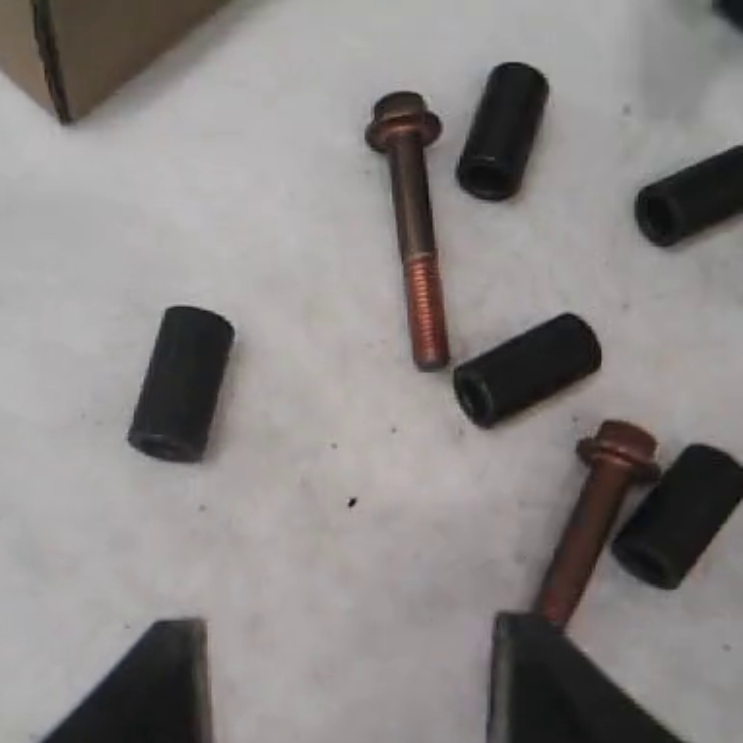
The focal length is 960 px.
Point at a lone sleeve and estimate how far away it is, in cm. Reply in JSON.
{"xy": [185, 383], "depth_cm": 21.1}
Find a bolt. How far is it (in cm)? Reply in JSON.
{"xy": [592, 516], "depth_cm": 22.1}
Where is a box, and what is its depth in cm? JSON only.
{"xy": [70, 41], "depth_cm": 22.2}
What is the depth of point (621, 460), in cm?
22.3
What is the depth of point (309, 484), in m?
0.23
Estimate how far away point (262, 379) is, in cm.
23.2
